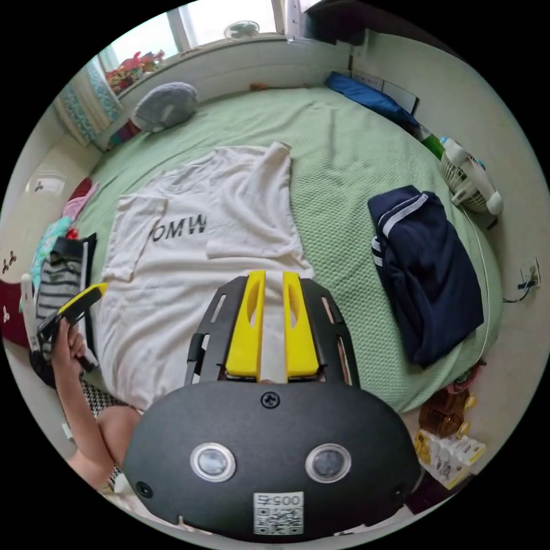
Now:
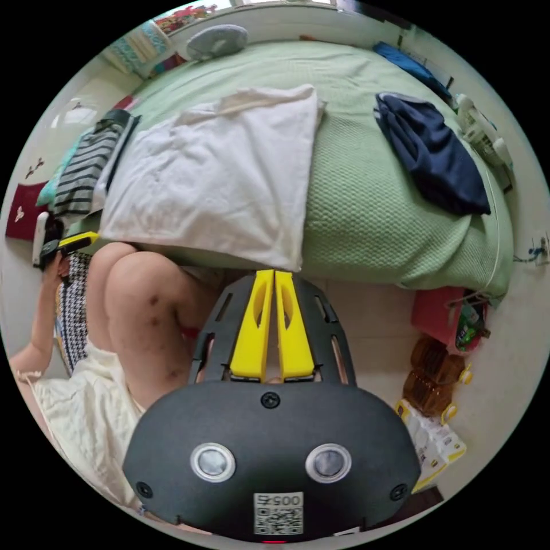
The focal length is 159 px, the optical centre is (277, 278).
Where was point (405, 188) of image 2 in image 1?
[403, 362]
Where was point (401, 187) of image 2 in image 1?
[398, 364]
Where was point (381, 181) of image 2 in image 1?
[380, 369]
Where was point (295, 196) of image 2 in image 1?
hidden
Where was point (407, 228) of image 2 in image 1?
[399, 395]
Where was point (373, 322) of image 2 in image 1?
hidden
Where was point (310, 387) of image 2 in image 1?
on the gripper
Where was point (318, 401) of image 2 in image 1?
on the gripper
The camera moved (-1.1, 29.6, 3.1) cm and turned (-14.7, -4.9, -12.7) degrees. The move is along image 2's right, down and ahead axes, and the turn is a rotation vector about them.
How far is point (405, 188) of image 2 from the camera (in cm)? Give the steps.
In image 1: (403, 362)
Lens distortion: too large to triangulate
Estimated depth ~ 19.4 cm
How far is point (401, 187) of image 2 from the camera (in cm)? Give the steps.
In image 1: (398, 364)
Lens distortion: too large to triangulate
Estimated depth ~ 19.6 cm
